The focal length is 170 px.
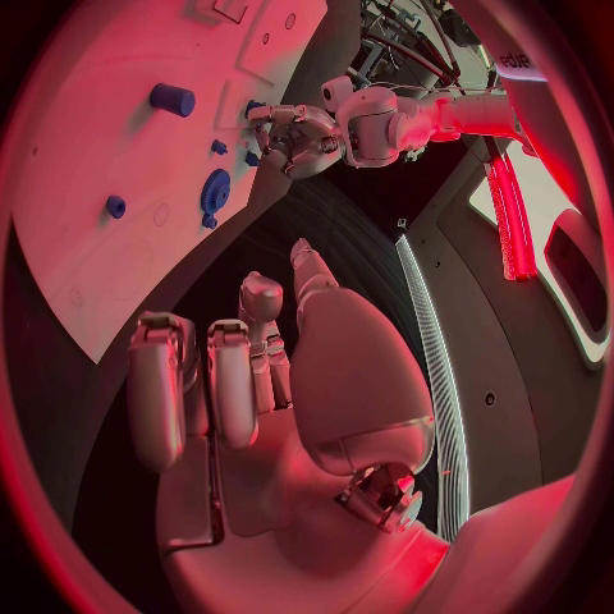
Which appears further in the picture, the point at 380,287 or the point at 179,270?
the point at 380,287

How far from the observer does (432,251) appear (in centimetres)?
177.1

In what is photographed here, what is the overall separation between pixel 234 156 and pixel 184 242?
0.135m

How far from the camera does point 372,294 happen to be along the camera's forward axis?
4.396ft

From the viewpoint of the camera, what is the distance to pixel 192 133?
0.125m

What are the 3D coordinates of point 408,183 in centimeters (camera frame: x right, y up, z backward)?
(164.5, 153.1, -210.6)

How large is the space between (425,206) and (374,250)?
1460 mm

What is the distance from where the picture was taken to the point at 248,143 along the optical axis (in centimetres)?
21.8

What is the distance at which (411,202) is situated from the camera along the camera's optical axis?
2241mm

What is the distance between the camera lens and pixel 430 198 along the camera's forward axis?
2.135 metres

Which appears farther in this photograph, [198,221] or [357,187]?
[357,187]

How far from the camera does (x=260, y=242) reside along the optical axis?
0.873 metres

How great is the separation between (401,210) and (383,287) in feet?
5.170

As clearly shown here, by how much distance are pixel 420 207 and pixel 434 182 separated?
0.432 m

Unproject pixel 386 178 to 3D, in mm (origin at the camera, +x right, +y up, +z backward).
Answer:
(1257, 1532, -2110)

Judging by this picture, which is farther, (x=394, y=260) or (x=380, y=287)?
(x=394, y=260)

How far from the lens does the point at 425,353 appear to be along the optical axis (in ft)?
4.495

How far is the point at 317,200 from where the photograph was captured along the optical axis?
167.3cm

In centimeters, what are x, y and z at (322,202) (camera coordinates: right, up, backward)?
(22.3, 89.8, -171.4)

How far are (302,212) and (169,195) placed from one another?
4.222 ft

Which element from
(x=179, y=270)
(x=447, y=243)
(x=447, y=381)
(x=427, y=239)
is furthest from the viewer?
(x=427, y=239)

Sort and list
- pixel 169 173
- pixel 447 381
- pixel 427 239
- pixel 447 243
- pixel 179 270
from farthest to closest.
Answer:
1. pixel 427 239
2. pixel 447 243
3. pixel 447 381
4. pixel 179 270
5. pixel 169 173

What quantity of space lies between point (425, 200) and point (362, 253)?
70.28 inches
